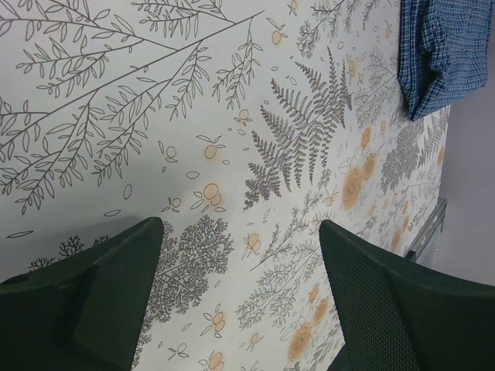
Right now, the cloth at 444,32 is 36 cm from the gripper tips.
